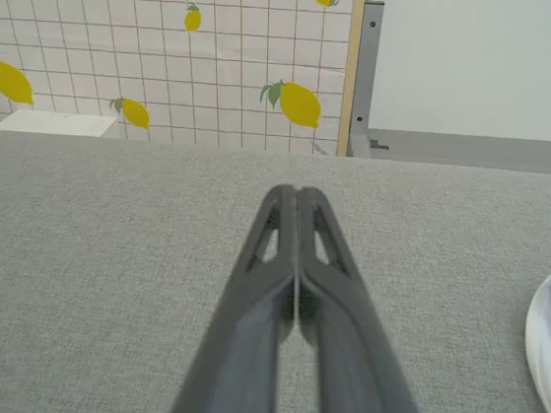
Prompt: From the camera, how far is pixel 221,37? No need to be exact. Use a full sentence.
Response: The camera sees pixel 221,37 at a depth of 88 centimetres.

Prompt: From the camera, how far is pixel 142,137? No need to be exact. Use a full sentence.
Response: The camera sees pixel 142,137 at a depth of 102 centimetres.

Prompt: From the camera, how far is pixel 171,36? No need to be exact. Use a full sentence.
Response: The camera sees pixel 171,36 at a depth of 89 centimetres.

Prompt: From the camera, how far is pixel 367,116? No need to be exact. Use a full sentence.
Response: The camera sees pixel 367,116 at a depth of 107 centimetres.

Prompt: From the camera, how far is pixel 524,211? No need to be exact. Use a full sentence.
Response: The camera sees pixel 524,211 at a depth of 39 centimetres.

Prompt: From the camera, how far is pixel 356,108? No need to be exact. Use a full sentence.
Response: The camera sees pixel 356,108 at a depth of 103 centimetres.

